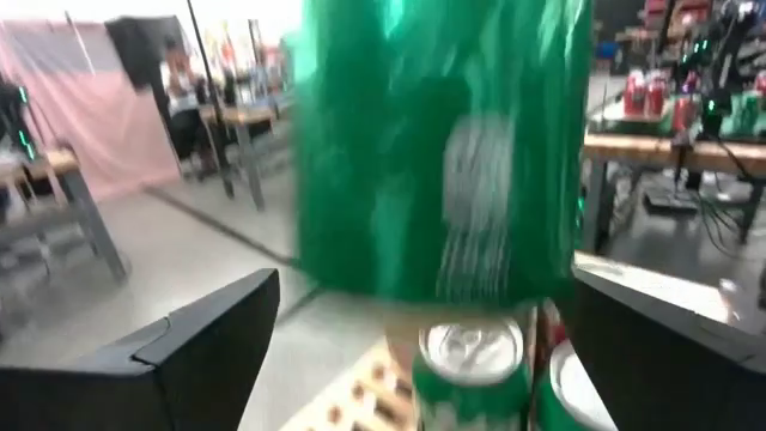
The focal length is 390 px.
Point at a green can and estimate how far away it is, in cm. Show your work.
Pixel: (469, 365)
Edge pixels: (413, 375), (529, 375)
Size in the image = 529 - 413 = 116 px
Actual size ≈ 5.7 cm
Depth = focal length × actual size / size in the image = 390 × 5.7 / 116 = 19.2 cm
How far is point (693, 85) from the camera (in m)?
1.49
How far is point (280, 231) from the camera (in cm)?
292.5
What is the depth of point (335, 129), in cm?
7.3
